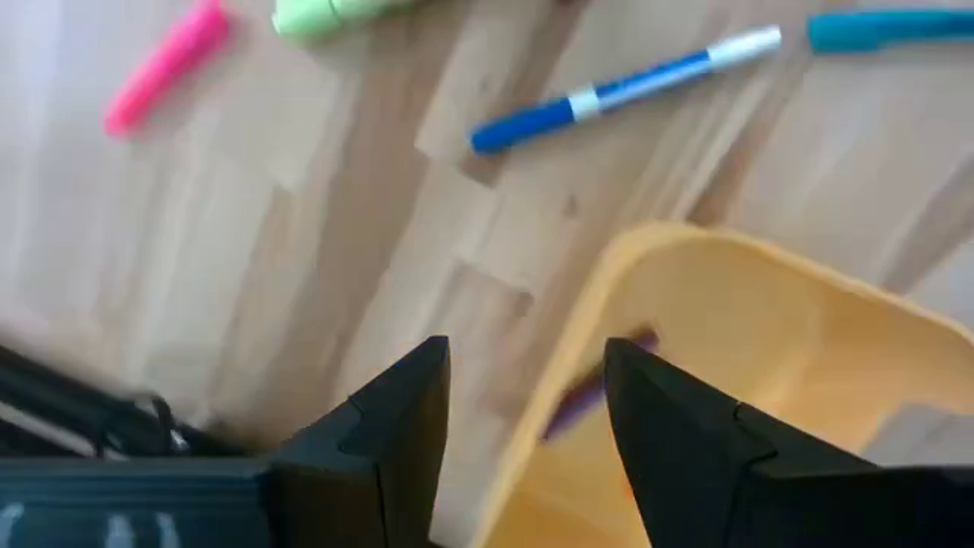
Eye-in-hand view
distance left right from fingers to the blue-and-white marker at pixel (624, 92) (inches)? A rough figure will do. Don't use digits.
Right by two inches
how far till the fingertips are even with the blue-and-white marker at pixel (624, 92)
I need it in inches. A rough figure will do. Don't use digits.
Five inches
On the wrist camera, does the arm need to shift up or down to be pointed dead at the blue-and-white marker at pixel (624, 92)?
Up
